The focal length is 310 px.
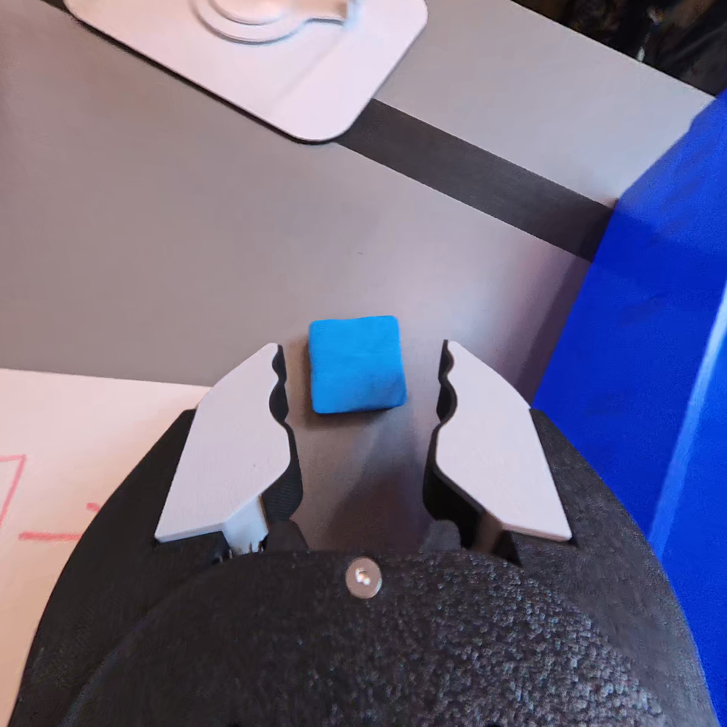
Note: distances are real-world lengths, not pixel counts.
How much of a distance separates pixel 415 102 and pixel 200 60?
153 mm

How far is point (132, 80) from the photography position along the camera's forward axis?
0.21m

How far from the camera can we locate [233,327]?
18.1cm

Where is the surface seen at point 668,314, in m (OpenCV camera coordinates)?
(0.111, -0.018, 0.111)

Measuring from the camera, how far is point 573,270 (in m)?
0.21

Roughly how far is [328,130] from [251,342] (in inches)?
6.14

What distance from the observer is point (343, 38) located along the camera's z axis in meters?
0.23

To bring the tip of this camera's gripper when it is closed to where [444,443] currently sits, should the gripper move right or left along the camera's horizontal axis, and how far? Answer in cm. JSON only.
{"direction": "right", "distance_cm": 2.1}

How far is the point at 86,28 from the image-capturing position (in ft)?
0.71

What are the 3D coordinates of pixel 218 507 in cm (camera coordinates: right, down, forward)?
(-3.0, 3.0, 6.4)

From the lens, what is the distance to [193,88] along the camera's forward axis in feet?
0.70

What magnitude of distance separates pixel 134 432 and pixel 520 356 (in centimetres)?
22.8

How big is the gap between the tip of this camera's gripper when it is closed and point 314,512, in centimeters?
9.5

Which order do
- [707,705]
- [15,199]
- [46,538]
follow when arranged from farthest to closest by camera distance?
[15,199], [46,538], [707,705]

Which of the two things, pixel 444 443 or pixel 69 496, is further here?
pixel 69 496

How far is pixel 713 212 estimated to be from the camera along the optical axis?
11.4 cm

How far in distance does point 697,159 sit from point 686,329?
0.361 ft

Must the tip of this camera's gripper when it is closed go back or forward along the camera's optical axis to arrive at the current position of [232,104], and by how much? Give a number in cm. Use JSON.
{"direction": "forward", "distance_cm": 6.8}

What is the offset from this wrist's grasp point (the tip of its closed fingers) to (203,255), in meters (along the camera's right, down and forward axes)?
(-0.099, -0.059, 0.045)

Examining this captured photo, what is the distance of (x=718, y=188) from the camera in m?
0.12

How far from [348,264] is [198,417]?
5.47 inches

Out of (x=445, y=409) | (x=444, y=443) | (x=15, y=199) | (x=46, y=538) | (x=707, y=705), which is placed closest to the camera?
(x=707, y=705)

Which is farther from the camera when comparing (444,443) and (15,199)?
(15,199)

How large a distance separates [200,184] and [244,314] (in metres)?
0.09

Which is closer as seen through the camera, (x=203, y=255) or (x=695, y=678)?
(x=695, y=678)

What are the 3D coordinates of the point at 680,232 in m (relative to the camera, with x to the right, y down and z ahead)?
(0.132, -0.055, 0.127)

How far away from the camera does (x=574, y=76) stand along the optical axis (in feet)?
0.78
